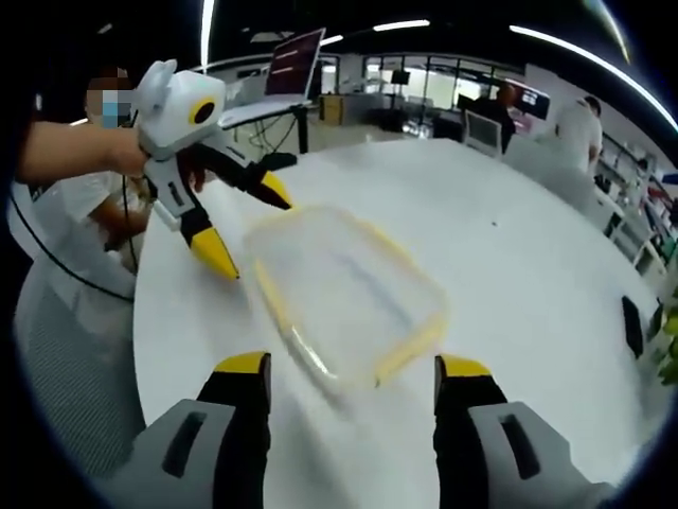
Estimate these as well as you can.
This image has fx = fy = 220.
What is the depth value of the spot at pixel 406,366, in cm? Digits only. 18.0
Looking at this photo, would you say the spot at pixel 399,210 is nearer to the camera than the spot at pixel 266,234? no
How far does the camera sit from the spot at pixel 274,227, in cm? Digits only. 32.2
Pick the farther one: the spot at pixel 220,303 or the spot at pixel 322,172. spot at pixel 322,172
How far is the spot at pixel 399,210 away from the spot at pixel 220,303, in cm? Digits only. 30.2
What's the distance to the spot at pixel 293,284 from the camera position, in cm? Digits only. 24.4
Calculate the distance from the spot at pixel 322,172 to the spot at pixel 274,227. Answer in cm. Digits only. 22.1
